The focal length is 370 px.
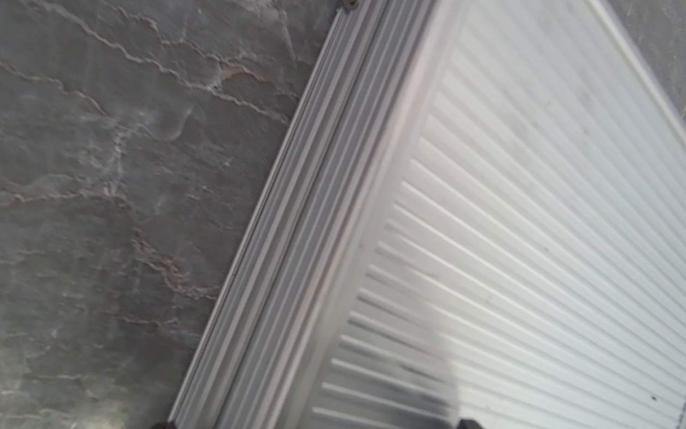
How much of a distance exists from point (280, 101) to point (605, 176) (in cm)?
10.9

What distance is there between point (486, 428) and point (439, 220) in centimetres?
6.3

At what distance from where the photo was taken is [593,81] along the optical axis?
0.397ft

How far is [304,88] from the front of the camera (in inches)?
5.30

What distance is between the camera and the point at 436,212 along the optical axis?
0.094 m

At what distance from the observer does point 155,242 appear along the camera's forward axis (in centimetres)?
11.1

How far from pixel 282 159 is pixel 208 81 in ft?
0.108

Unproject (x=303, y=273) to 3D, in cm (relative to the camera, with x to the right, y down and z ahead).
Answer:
(-0.9, 1.3, 8.3)

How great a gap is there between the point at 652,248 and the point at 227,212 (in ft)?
0.522

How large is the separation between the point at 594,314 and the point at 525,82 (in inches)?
3.12

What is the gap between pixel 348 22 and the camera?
0.391 ft

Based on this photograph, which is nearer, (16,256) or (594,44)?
(16,256)

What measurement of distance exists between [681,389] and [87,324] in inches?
9.82

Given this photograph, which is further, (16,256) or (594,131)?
(594,131)

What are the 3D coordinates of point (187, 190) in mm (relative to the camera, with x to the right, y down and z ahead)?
(-51, -7, 115)

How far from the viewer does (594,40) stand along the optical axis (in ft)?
0.393

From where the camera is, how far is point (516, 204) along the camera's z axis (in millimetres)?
108

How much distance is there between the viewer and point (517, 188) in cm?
10.7

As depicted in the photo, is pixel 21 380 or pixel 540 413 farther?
pixel 540 413

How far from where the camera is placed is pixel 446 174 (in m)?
0.095

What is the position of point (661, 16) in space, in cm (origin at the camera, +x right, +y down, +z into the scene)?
(20.1, -11.8, 26.5)
